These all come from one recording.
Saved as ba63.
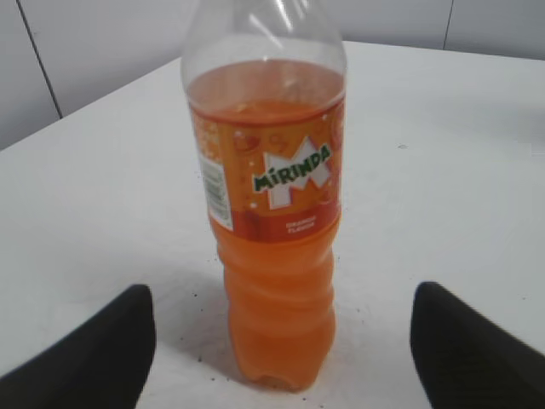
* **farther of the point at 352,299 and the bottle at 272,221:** The point at 352,299
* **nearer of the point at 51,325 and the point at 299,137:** The point at 299,137
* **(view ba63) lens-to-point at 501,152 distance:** 427 millimetres
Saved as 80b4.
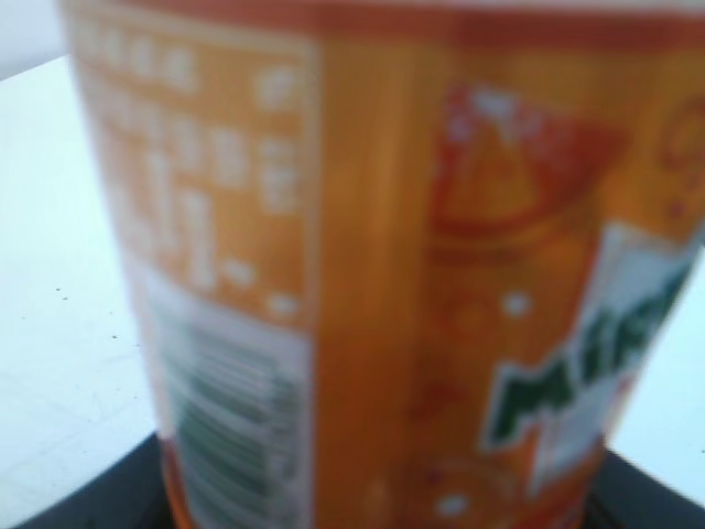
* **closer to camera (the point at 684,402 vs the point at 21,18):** The point at 684,402
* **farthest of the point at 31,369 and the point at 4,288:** The point at 4,288
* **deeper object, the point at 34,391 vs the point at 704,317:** The point at 704,317
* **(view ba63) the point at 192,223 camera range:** 334 millimetres
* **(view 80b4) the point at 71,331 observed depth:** 237 millimetres
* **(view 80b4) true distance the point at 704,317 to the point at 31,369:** 311 millimetres
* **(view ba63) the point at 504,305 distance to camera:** 271 millimetres
